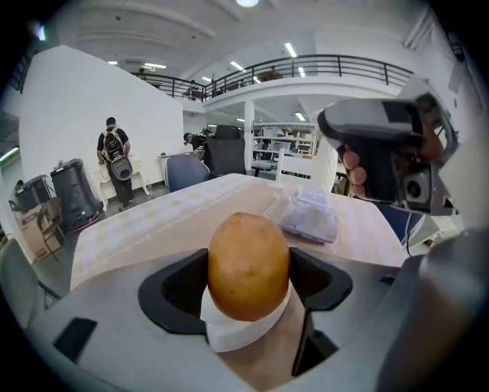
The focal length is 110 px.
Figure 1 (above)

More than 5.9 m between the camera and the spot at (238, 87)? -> no
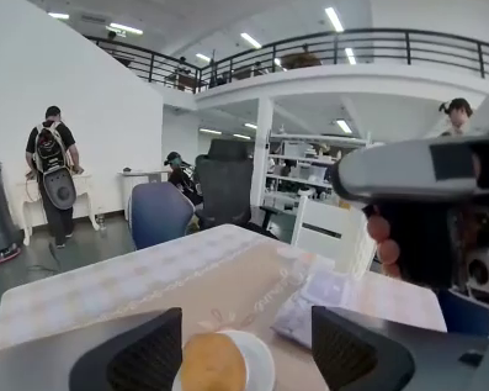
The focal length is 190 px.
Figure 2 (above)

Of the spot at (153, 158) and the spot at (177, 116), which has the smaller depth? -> the spot at (153, 158)
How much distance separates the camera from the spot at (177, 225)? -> ~1.06 m
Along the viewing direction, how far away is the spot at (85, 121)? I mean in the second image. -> ~1.94 m
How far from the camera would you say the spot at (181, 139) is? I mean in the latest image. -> ~5.59 m
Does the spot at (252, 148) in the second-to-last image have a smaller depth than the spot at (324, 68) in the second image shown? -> no
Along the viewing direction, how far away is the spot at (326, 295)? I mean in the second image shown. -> ~0.21 m
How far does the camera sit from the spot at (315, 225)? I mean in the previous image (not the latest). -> ~0.16 m
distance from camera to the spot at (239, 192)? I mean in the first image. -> ~0.37 m
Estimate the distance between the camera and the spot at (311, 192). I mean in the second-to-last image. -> ~0.21 m
